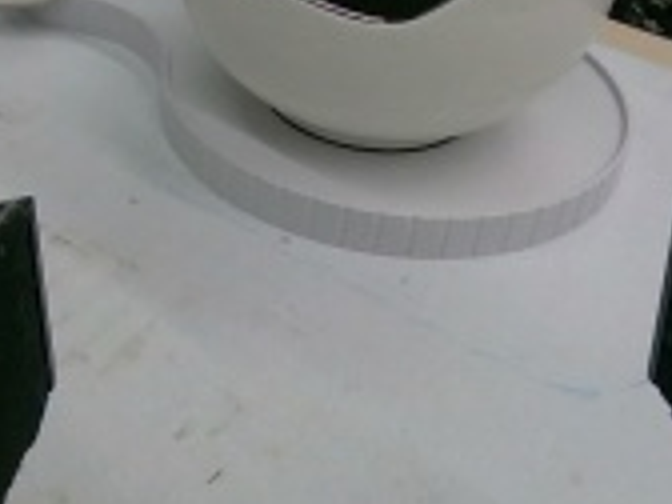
What's the camera depth reading for pixel (418, 278)?
(A) 14 cm
(B) 26 cm
(C) 8 cm
(B) 26 cm
Which object, pixel (566, 18) or pixel (34, 146), has more distance to the camera?
(A) pixel (566, 18)
(B) pixel (34, 146)
(B) pixel (34, 146)
How far from the camera would you say pixel (530, 46) is?
(A) 83 cm
(B) 44 cm
(C) 24 cm
(D) 13 cm
(C) 24 cm
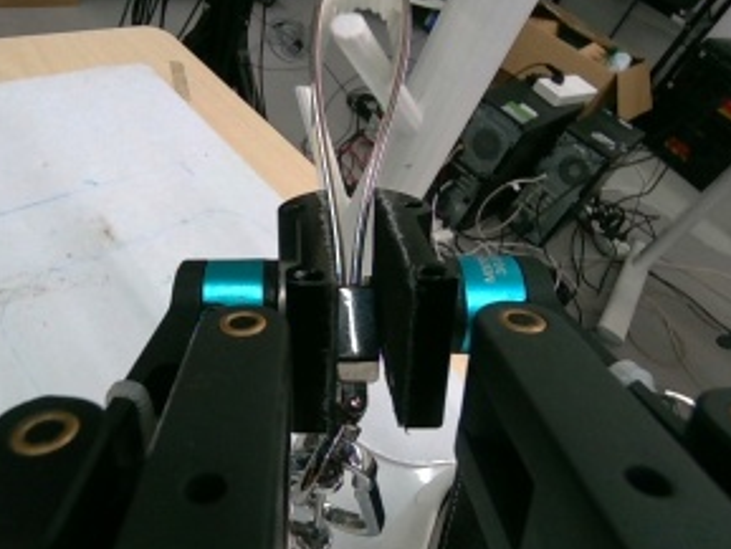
What's the camera depth reading for pixel (145, 148)?
(A) 127 cm
(B) 39 cm
(C) 70 cm
(B) 39 cm
Which object, pixel (588, 168) or pixel (180, 110), has more distance to the camera?
(A) pixel (588, 168)
(B) pixel (180, 110)
(A) pixel (588, 168)
How far from the camera would you say pixel (671, 104) is?
(A) 252 cm
(B) 555 cm
(A) 252 cm
